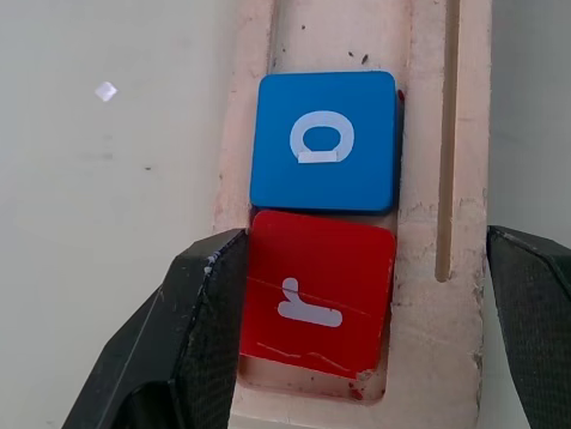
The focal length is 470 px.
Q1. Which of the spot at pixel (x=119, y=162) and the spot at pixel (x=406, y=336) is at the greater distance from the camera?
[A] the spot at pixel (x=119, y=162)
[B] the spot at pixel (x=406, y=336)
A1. A

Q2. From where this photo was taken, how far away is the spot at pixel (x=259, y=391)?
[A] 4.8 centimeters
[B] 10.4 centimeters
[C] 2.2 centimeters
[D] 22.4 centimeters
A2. B

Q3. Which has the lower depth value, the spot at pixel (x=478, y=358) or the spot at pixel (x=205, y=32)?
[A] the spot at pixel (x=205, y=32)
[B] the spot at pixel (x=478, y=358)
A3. B

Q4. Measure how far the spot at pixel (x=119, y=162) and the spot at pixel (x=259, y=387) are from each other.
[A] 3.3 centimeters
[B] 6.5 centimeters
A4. B

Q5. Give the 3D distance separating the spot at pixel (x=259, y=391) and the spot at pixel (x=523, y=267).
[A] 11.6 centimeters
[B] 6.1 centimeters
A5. B

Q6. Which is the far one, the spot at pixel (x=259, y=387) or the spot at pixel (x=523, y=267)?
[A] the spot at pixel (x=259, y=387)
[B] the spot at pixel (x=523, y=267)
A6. A

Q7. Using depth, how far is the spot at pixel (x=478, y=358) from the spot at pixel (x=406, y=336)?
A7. 1.5 centimeters

